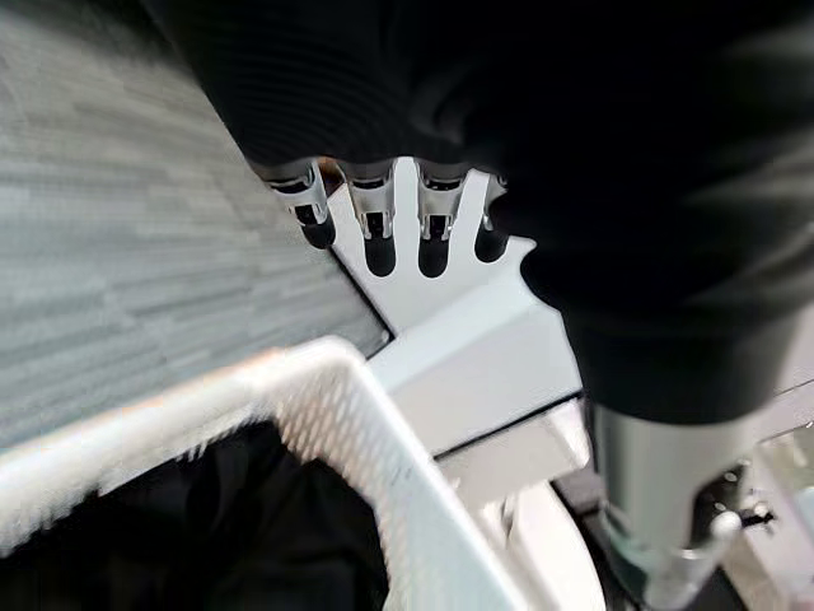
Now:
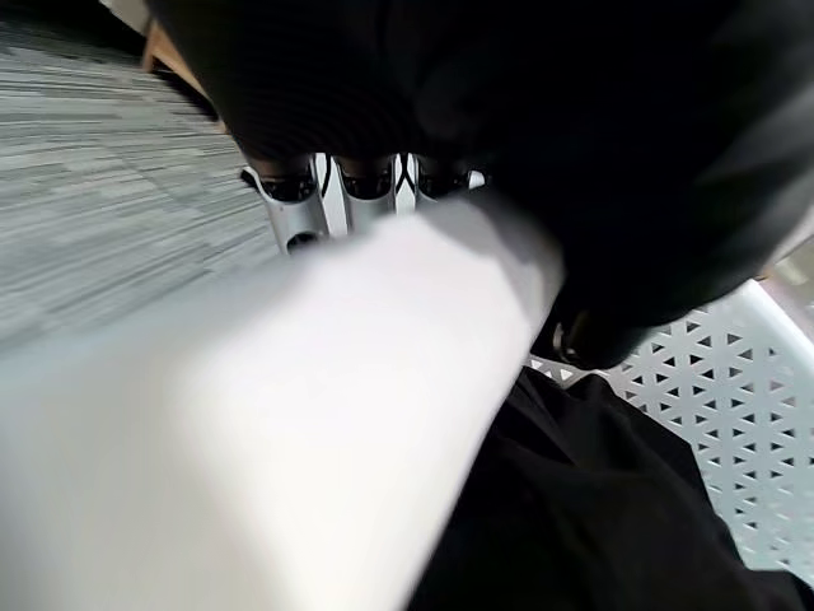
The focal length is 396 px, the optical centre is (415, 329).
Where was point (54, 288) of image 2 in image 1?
[123, 267]
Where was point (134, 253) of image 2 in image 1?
[194, 257]
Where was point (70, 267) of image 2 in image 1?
[141, 254]
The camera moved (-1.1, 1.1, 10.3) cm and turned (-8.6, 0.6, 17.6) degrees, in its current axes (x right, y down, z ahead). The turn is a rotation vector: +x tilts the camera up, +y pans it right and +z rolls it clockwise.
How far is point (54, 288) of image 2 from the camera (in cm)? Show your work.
Same point in image 1: (123, 267)
Lens distortion: small
Corrected for the turn = (123, 267) rotated by (8.6, -0.6, -17.6) degrees = (97, 300)
Disparity in x = 97 - 54 = 43 px
Pixels from centre = 97 - 415 = -318 px
Depth = (focal length * move right - pixels from centre * move ahead) / disparity = (396 * (-1.1) - (-318) * 10.3) / 43 = (-435.6 - (-3275.4)) / 43 = 2839.8 / 43 = 66.0 cm
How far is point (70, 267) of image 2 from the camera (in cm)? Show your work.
Same point in image 1: (141, 254)
Lens distortion: small
Corrected for the turn = (141, 254) rotated by (8.6, -0.6, -17.6) degrees = (109, 282)
Disparity in x = 109 - 70 = 39 px
Pixels from centre = 109 - 415 = -306 px
Depth = (focal length * move right - pixels from centre * move ahead) / disparity = (396 * (-1.1) - (-306) * 10.3) / 39 = (-435.6 - (-3151.8)) / 39 = 2716.2 / 39 = 69.6 cm
